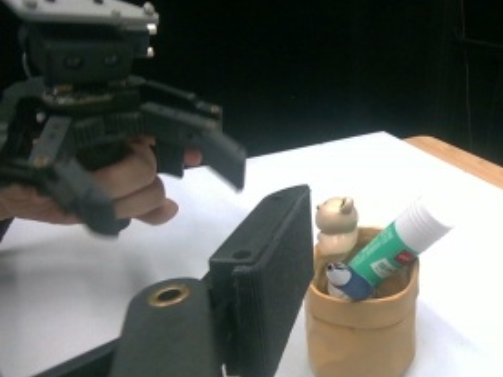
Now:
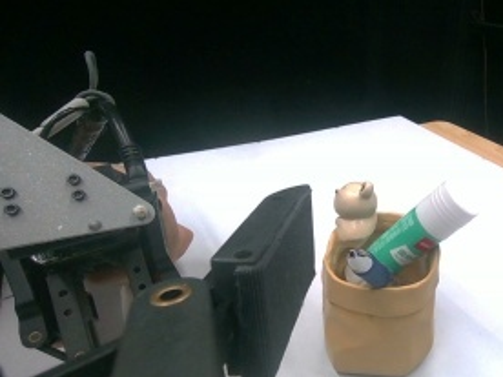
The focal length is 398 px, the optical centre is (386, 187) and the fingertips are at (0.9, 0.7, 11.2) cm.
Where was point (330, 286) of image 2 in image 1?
[312, 300]
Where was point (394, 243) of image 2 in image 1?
[374, 256]
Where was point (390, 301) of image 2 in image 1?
[371, 313]
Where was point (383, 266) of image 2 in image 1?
[363, 279]
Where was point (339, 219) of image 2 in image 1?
[321, 234]
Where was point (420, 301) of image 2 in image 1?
[400, 312]
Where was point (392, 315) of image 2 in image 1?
[373, 327]
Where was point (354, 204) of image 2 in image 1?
[334, 220]
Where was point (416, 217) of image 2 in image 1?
[395, 231]
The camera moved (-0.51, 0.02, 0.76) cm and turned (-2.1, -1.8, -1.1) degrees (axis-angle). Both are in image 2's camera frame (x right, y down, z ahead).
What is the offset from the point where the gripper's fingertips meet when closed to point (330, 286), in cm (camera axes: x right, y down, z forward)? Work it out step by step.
In image 1: (312, 300)
Lens distortion: small
Corrected for the turn = (312, 300) rotated by (2.1, 1.8, 1.1) degrees = (324, 283)
Disparity in x = 324 - 330 = -6 px, too small to triangulate
Depth by eye ≈ 21.1 cm
Right of the camera = (x - centre x) * depth / focal length = (330 - 386) * 21.1 / 398 = -3.0 cm
Down from the camera = (y - centre y) * depth / focal length = (286 - 187) * 21.1 / 398 = 5.2 cm
Offset = (right, down, depth) - fingertips = (-3.0, 5.2, 21.1) - (0.9, 0.7, 11.2) = (-3.9, 4.5, 9.9) cm
Would closing now pinch that exact spot? no
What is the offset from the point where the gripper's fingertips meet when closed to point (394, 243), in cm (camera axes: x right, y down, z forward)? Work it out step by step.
In image 1: (374, 256)
Lens distortion: small
Corrected for the turn = (374, 256) rotated by (2.1, 1.8, 1.1) degrees = (385, 241)
Disparity in x = 385 - 394 = -9 px, too small to triangulate
Depth by eye ≈ 23.0 cm
Right of the camera = (x - centre x) * depth / focal length = (394 - 386) * 23.0 / 398 = 0.5 cm
Down from the camera = (y - centre y) * depth / focal length = (243 - 187) * 23.0 / 398 = 3.2 cm
Offset = (right, down, depth) - fingertips = (0.5, 3.2, 23.0) - (0.9, 0.7, 11.2) = (-0.4, 2.5, 11.8) cm
Would closing now pinch that exact spot? no
